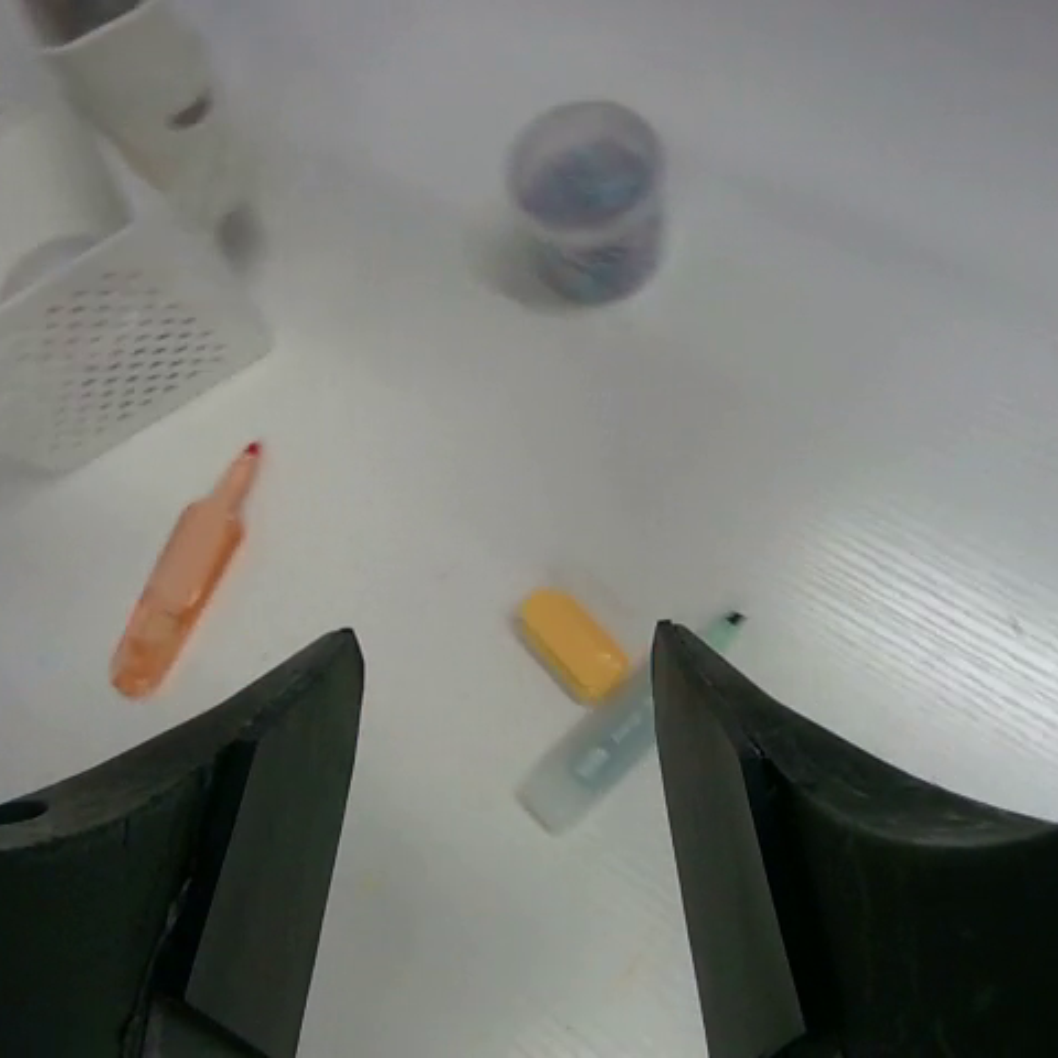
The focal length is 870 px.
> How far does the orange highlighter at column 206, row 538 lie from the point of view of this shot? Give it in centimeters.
36.3 centimeters
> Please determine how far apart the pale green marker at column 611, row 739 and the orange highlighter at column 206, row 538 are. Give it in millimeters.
186 millimeters
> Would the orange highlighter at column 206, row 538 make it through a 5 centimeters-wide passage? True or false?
true
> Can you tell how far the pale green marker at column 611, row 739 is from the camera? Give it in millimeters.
317 millimeters
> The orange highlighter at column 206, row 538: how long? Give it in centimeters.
11.6 centimeters
